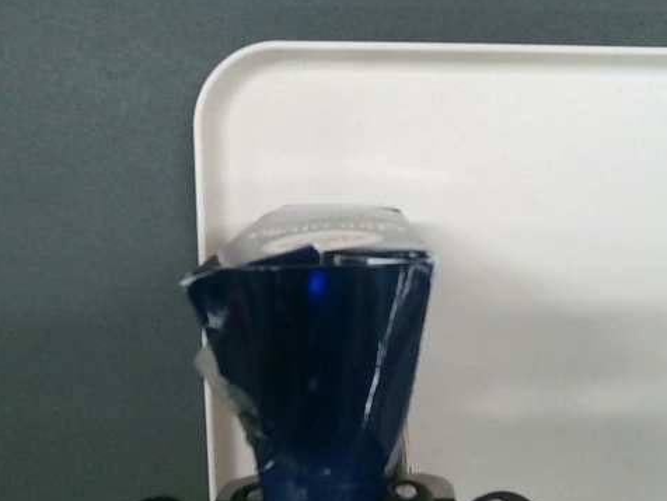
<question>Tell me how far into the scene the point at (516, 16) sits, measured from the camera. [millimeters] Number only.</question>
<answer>205</answer>
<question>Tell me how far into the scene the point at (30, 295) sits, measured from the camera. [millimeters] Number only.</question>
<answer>225</answer>
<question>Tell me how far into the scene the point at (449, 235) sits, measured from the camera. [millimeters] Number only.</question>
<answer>215</answer>
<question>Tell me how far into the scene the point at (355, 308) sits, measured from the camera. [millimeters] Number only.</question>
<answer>83</answer>
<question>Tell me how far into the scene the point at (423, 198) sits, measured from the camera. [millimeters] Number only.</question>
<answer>213</answer>
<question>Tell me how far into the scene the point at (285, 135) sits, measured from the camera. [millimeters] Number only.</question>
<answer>212</answer>
